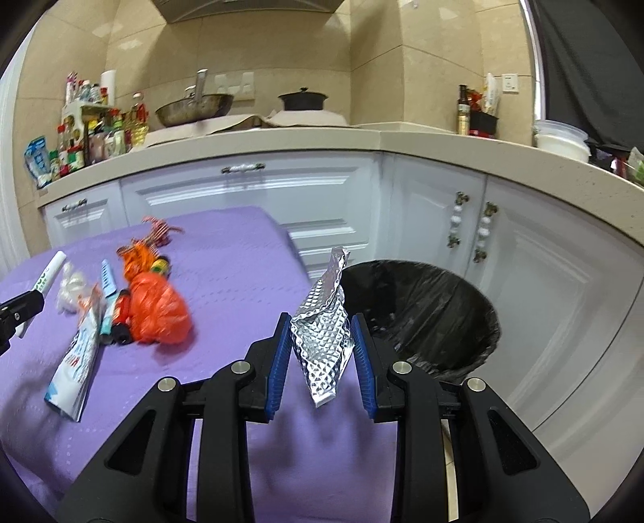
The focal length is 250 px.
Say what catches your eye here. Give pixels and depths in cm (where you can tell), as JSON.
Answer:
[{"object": "crinkled silver foil wrapper", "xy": [322, 342], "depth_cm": 11.0}, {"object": "long blue-and-white packet", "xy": [77, 362]}, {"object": "black-lined bin", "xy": [435, 314], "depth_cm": 40.9}]

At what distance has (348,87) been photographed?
106.0 centimetres

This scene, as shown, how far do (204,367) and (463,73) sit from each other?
1.197m

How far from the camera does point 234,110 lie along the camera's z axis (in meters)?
0.971

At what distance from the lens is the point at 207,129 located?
1.965 ft

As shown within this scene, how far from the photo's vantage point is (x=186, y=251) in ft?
1.046

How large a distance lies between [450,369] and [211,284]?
0.390 m

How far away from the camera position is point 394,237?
0.739m

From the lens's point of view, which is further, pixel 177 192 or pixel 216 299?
pixel 177 192

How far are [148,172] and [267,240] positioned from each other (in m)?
0.495

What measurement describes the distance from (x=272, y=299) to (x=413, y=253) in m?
0.517

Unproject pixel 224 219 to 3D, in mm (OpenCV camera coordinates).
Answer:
(-184, -76, 436)

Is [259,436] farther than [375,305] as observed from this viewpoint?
No

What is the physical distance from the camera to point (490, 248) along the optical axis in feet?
1.279

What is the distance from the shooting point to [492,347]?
0.240 meters

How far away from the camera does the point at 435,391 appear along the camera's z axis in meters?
0.064

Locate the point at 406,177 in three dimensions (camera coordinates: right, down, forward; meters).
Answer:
(0.226, -0.226, 0.622)

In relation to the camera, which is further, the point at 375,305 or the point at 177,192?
the point at 177,192
